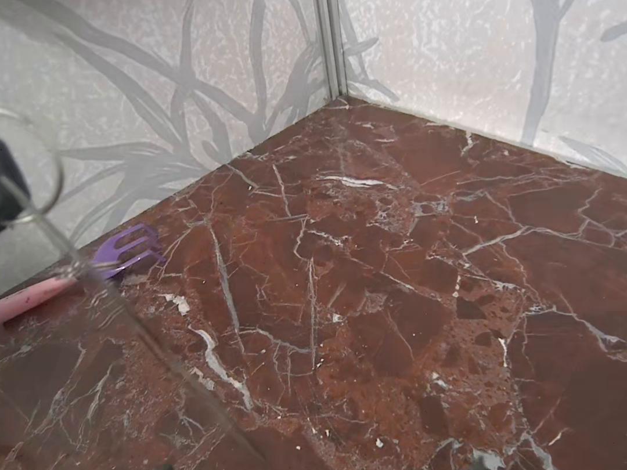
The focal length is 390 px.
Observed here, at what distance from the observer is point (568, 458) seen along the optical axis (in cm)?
26.9

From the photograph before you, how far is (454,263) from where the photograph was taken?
419 mm

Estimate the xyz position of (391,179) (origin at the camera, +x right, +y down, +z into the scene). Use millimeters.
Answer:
(108, -72, 553)

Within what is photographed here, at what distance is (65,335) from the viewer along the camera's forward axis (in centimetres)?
45.0

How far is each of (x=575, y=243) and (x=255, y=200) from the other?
40.1 centimetres

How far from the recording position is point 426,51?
0.645 m

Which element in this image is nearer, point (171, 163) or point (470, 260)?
point (470, 260)

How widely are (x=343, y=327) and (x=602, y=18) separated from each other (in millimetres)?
434

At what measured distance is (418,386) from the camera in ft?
1.077

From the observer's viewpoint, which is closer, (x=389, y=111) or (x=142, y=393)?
(x=142, y=393)

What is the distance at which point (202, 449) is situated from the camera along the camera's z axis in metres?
0.322

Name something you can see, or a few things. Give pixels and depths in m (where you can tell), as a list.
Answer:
- keyring [58,178]
- worktop [557,300]: 0.363 m

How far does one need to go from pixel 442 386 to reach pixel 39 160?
1.943ft

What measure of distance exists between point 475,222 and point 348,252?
0.151 metres

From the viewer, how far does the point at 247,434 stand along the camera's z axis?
32.5 centimetres

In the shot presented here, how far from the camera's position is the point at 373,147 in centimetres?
62.1

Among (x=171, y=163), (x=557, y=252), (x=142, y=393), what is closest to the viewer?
(x=142, y=393)

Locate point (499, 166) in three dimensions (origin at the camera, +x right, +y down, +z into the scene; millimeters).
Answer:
(247, -84, 526)
